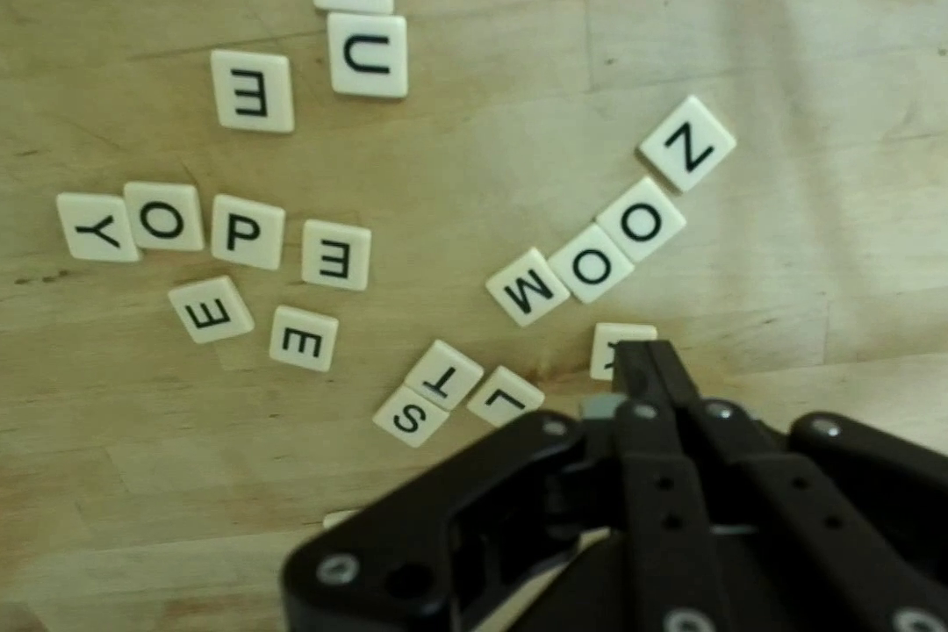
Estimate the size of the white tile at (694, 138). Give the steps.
Physical span ~ 1.9 cm
Endpoints: (661, 172), (715, 118)
Span in the image = sqrt((715 - 661)**2 + (172 - 118)**2) = 76 px
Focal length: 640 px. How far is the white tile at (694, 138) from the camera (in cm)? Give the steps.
Distance from the camera = focal length * physical span / span in the image = 640 * 1.9 / 76 = 16.0 cm
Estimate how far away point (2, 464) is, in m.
0.224
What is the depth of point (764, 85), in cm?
16.6
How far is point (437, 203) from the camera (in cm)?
18.0
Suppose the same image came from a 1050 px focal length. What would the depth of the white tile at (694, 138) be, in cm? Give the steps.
Distance from the camera = focal length * physical span / span in the image = 1050 * 1.9 / 76 = 26.2 cm
